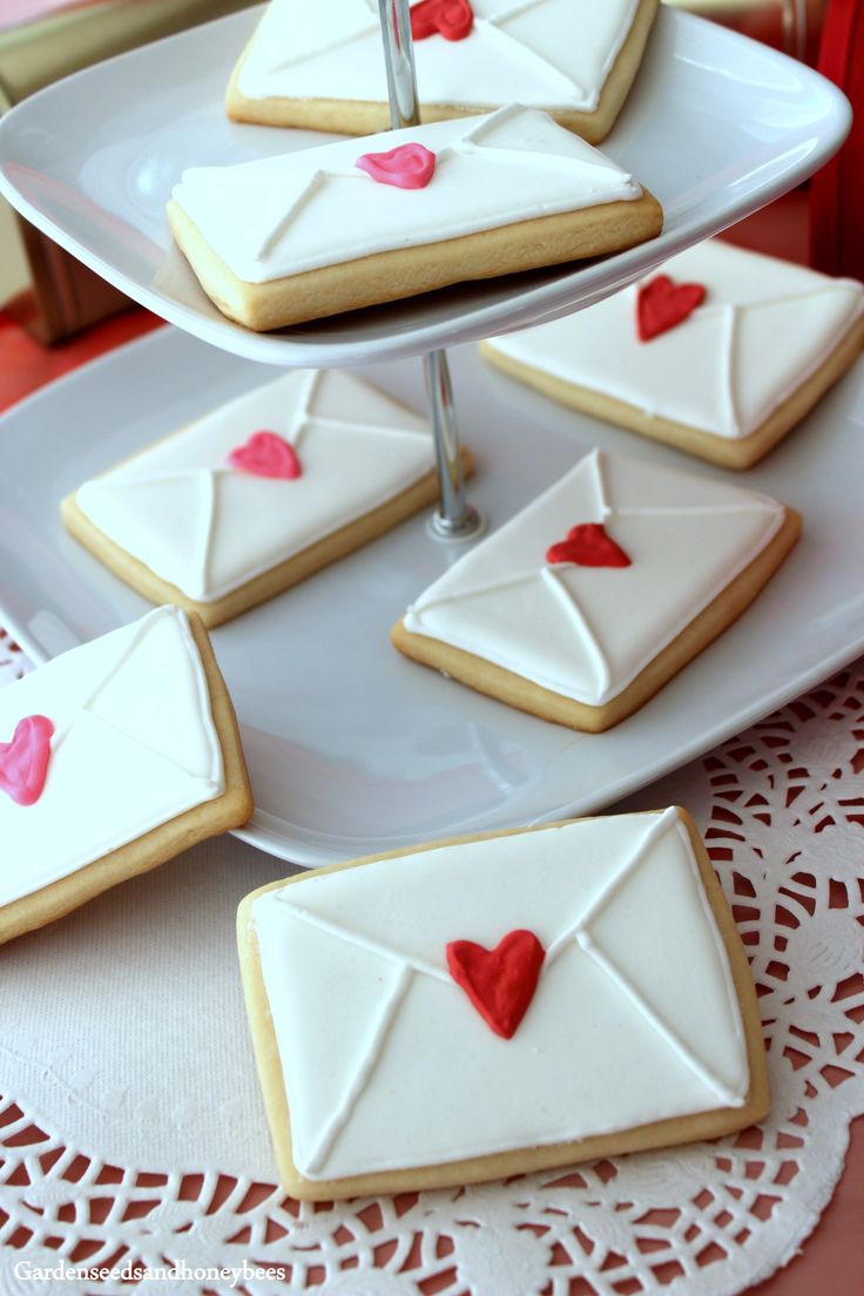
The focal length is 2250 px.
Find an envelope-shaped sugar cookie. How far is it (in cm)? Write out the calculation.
Position in the image: (499, 1007)
Edge pixels: (254, 1038), (748, 972)
Size in the image = √((748 - 254)² + (1038 - 972)²) = 498 px
True size ≈ 9.1 cm
Depth = focal length · true size / size in the image = 2250 · 9.1 / 498 = 41.1 cm
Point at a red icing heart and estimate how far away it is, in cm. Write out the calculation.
Position in the image: (499, 977)
Edge pixels: (491, 950), (512, 1035)
Size in the image = √((512 - 491)² + (1035 - 950)²) = 88 px
True size ≈ 1.6 cm
Depth = focal length · true size / size in the image = 2250 · 1.6 / 88 = 40.9 cm
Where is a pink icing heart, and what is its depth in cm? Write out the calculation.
Position in the image: (400, 166)
Edge pixels: (353, 163), (434, 166)
Size in the image = √((434 - 353)² + (166 - 163)²) = 81 px
True size ≈ 1.6 cm
Depth = focal length · true size / size in the image = 2250 · 1.6 / 81 = 44.4 cm
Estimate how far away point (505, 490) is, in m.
0.56
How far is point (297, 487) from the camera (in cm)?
54.0
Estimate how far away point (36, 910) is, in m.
0.44
